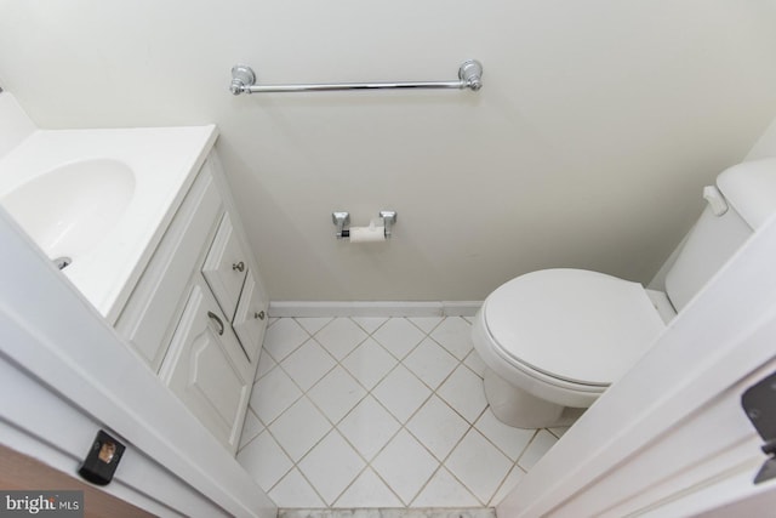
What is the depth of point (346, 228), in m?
1.218
